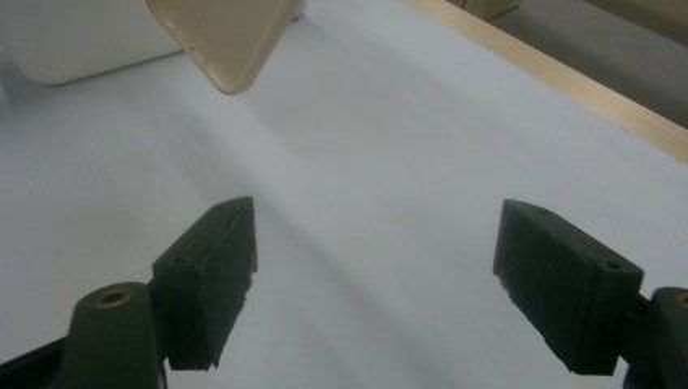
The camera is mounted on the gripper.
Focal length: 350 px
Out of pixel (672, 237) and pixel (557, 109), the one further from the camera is pixel (557, 109).
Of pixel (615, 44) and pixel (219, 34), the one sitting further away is pixel (615, 44).
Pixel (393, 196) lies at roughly 9.8 inches from the camera.
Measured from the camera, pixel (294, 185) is 9.8 inches away.
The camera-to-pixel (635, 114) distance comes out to 14.2 inches.
